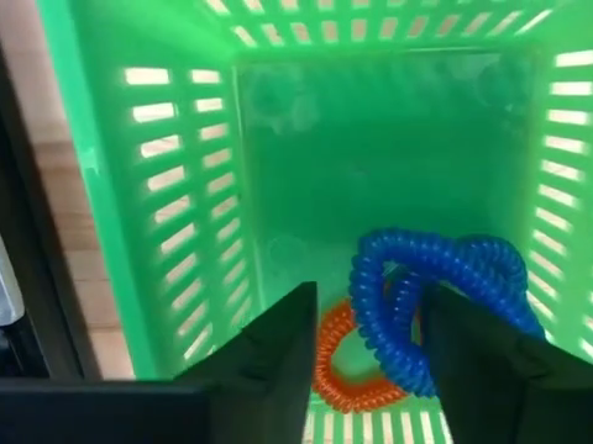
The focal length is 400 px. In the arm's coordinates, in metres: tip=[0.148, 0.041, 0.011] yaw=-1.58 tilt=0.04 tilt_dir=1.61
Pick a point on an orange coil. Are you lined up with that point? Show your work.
Orange coil: pixel (371, 395)
Going straight down, the gripper lands at: (371, 292)
Gap right in the image ≈ 0.002 m
Gap up in the image ≈ -0.051 m
Image right, in the arm's axes = (cos(yaw), sin(yaw)) = (cos(-1.58), sin(-1.58)) = (-0.009, -1.000)
Image up, in the arm's axes = (-sin(yaw), cos(yaw)) = (1.000, -0.009)
Move = gap right × image right + gap up × image up = 0.002 × (-0.009, -1.000) + (-0.051) × (1.000, -0.009) = (-0.051, -0.002) m
Goal = tip + move = (0.148, 0.041) + (-0.051, -0.002) = (0.097, 0.039) m
Length of the move = √((-0.051)² + (-0.002)²) = 0.051 m
Lined up (within 0.02 m)? 0.051 ≥ 0.02, so no
